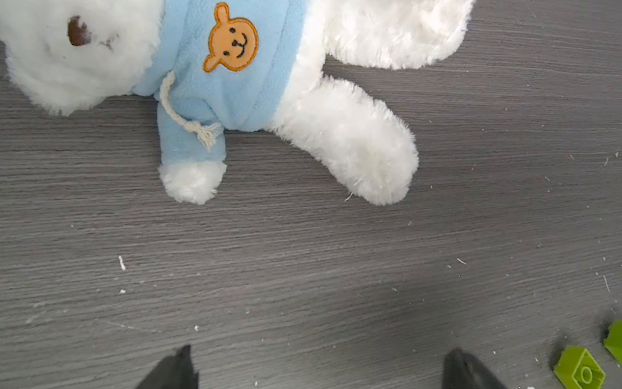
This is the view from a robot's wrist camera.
<question>please estimate depth for point (421, 268)
[1] 0.678 metres
[2] 0.344 metres</question>
<answer>2</answer>
<question>Going by depth from the camera, is point (397, 375) the nearer one relative to point (0, 373)?
[1] Yes
[2] No</question>
<answer>2</answer>
<question>Please compare point (525, 132) and point (235, 267) and say which is nearer to the camera.
[1] point (235, 267)
[2] point (525, 132)</question>
<answer>1</answer>
<question>depth from camera for point (549, 46)
[1] 0.461 metres
[2] 1.419 metres
[3] 0.809 metres</question>
<answer>1</answer>
<question>Point (284, 242) — depth?
[1] 0.184 metres
[2] 0.306 metres
[3] 0.111 metres
[4] 0.067 metres</question>
<answer>2</answer>
